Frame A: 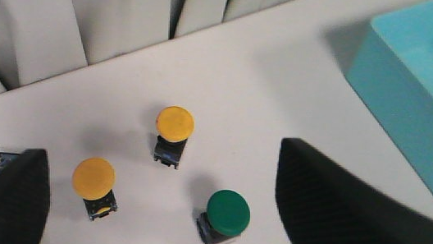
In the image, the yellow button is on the left.
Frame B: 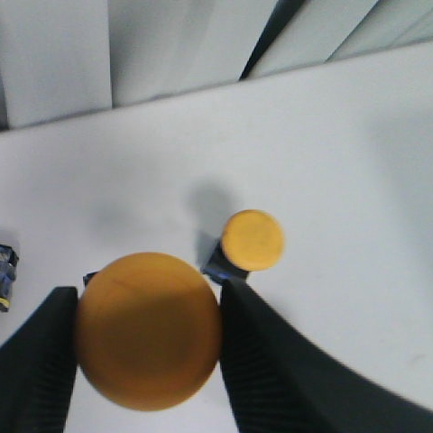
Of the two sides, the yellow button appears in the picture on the left.
